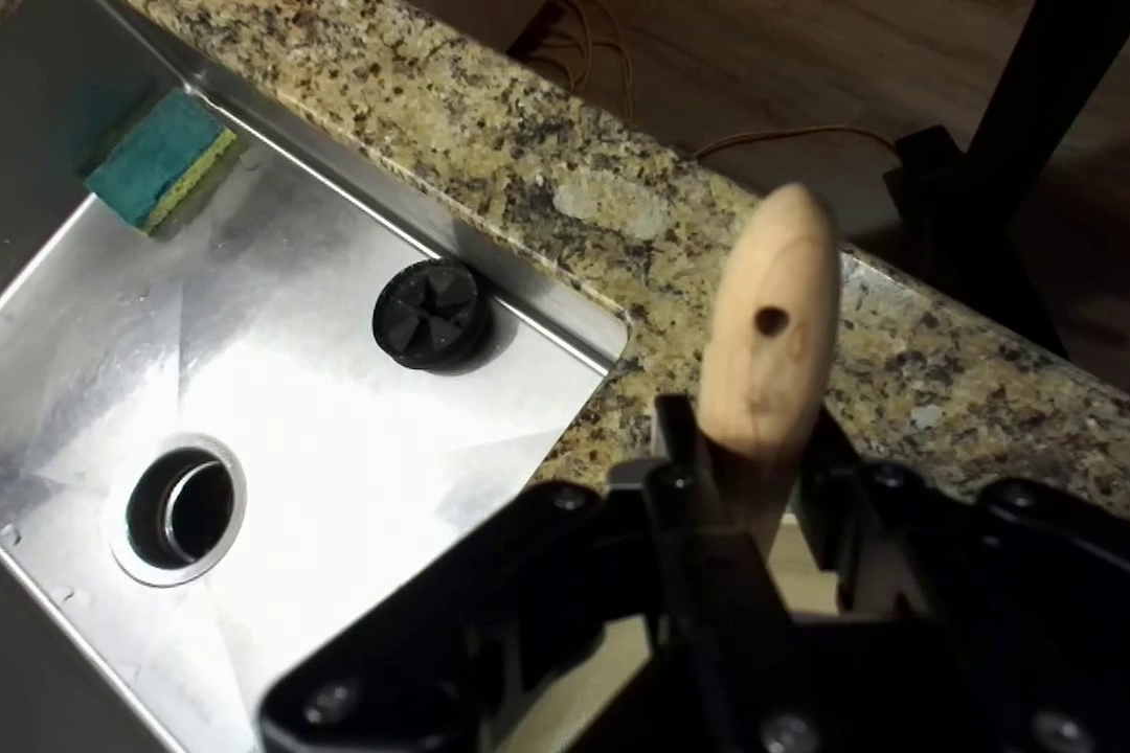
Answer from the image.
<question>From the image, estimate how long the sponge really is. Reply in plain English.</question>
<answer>Probably 11.0 cm.</answer>
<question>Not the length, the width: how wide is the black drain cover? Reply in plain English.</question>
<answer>About 8.7 cm across.</answer>
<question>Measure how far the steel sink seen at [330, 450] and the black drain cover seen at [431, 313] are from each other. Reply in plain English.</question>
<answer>~12.8 cm</answer>
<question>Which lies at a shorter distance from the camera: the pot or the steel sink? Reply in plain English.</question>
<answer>The pot is the nearer one.</answer>
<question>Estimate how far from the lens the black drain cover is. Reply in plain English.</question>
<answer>It's roughly 54.5 cm from the lens.</answer>
